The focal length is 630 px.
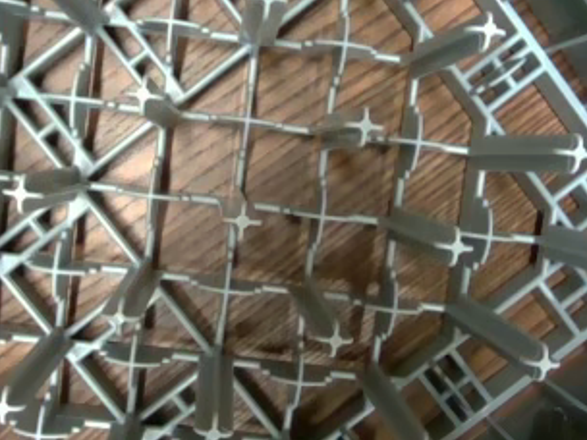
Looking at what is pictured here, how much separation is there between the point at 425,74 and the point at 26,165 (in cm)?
18.4

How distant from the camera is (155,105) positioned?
25.1 cm

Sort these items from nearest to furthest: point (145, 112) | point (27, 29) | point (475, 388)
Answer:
point (145, 112) → point (27, 29) → point (475, 388)

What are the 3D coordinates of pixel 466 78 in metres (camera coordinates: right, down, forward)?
(0.077, -0.064, 0.289)

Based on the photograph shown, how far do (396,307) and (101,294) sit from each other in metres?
0.14

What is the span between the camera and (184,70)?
283 millimetres

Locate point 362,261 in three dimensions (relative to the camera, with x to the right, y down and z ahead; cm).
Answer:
(3.2, 2.0, 30.3)

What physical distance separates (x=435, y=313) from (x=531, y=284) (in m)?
0.05

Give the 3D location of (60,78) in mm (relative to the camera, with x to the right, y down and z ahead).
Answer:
(-106, -65, 276)

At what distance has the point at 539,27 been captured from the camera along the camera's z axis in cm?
29.1

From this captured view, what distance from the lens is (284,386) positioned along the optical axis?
0.994ft

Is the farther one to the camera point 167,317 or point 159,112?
point 167,317

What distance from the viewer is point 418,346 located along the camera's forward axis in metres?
0.31

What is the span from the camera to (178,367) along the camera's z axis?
0.30 metres

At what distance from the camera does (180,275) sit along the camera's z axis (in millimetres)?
292

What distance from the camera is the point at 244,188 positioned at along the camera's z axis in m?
0.29

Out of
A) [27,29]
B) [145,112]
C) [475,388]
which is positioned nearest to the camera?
[145,112]

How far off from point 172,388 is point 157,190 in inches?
3.77

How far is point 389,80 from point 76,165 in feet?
0.49

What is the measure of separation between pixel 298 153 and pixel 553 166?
0.362 ft

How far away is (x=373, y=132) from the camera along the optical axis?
29.0 cm

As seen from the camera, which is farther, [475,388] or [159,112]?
[475,388]

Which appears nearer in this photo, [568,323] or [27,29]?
[27,29]
